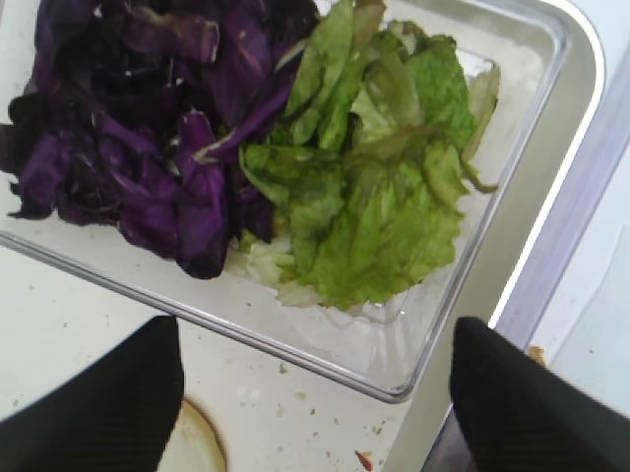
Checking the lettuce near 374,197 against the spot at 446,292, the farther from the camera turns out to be the spot at 446,292.
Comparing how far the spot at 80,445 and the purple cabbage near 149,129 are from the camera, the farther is the purple cabbage near 149,129.
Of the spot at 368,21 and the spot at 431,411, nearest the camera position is the spot at 368,21.
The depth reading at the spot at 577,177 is 20 centimeters.
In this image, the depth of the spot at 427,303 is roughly 22 centimeters.
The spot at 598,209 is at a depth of 20 centimeters.
